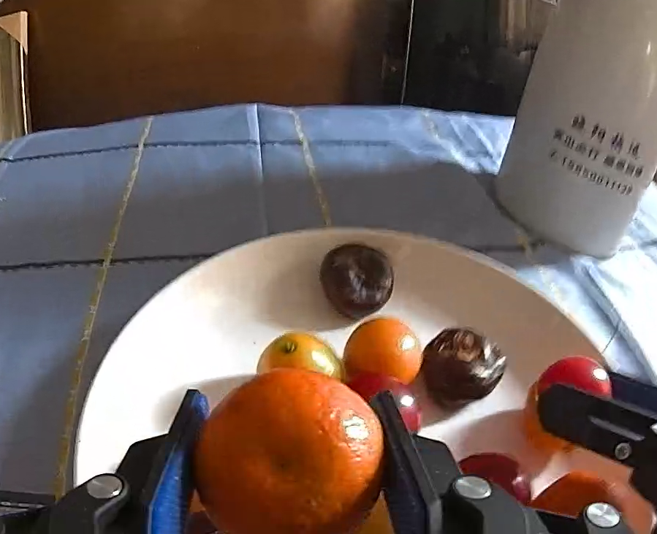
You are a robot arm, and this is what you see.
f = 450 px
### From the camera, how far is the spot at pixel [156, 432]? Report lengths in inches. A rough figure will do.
The distance from the camera to the spot at pixel [156, 432] is 7 inches.

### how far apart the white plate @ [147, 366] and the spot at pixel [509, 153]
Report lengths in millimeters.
The distance from the white plate @ [147, 366] to the spot at pixel [509, 153] is 344 millimeters.

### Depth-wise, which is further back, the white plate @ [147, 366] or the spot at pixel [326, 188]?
Of the white plate @ [147, 366] and the spot at pixel [326, 188], the camera is farther from the spot at pixel [326, 188].

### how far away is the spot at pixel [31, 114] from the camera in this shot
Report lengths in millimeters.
The estimated depth of the spot at pixel [31, 114] from the camera is 831 millimeters.

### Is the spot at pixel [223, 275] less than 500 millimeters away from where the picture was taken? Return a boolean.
true

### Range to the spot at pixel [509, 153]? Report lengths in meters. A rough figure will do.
The estimated depth of the spot at pixel [509, 153] from the camera is 0.38 meters.

